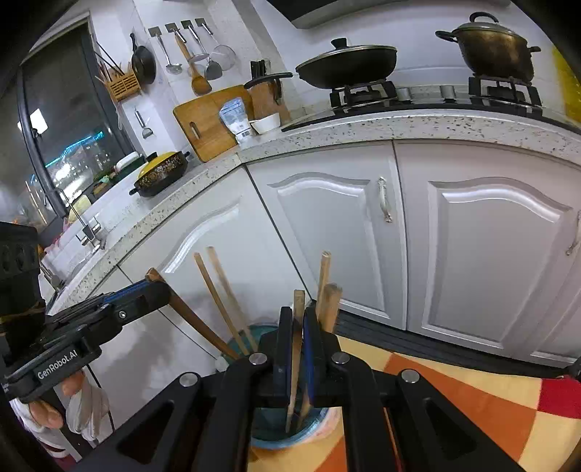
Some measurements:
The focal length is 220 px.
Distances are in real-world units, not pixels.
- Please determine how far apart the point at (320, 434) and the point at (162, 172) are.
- ~91.0 centimetres
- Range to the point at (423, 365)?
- ~24.3 centimetres
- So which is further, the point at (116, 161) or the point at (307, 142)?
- the point at (116, 161)
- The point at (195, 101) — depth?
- ~68.9 centimetres
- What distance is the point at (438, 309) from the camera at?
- ~54.6 centimetres
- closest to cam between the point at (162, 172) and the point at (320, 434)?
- the point at (320, 434)
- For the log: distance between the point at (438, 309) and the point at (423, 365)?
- ~39.4 centimetres
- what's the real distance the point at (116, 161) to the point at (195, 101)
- ~51.1 centimetres
